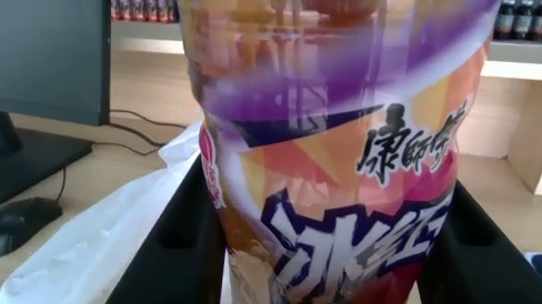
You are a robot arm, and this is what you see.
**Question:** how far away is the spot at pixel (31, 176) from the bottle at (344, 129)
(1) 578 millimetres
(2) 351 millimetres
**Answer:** 1

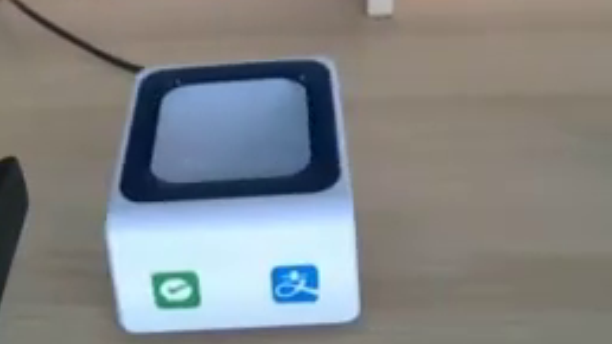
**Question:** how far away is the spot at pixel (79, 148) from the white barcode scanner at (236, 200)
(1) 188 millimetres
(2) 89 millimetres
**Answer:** 1

